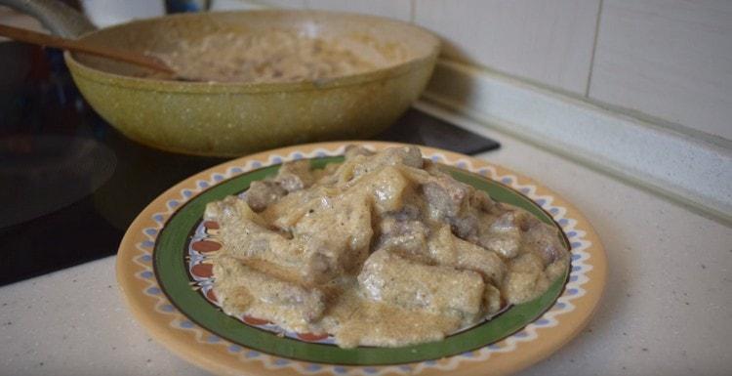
When you look at this picture and think about how far things are from the camera, which would you say is nearer, the spot at 709,166 or the meat chunk at 422,285?
(a) the spot at 709,166 (b) the meat chunk at 422,285
(b)

depth from camera for the food on plate at 378,249
(a) 48.7 centimeters (b) 126.5 centimeters (c) 30.2 centimeters (d) 78.5 centimeters
(a)

between the spot at 132,283 and the spot at 697,126 which is further from camera
(a) the spot at 132,283 (b) the spot at 697,126
(b)

I'm wondering how far the meat chunk at 422,285 is from the spot at 709,166.
(a) 21.0 centimeters (b) 12.9 centimeters
(a)

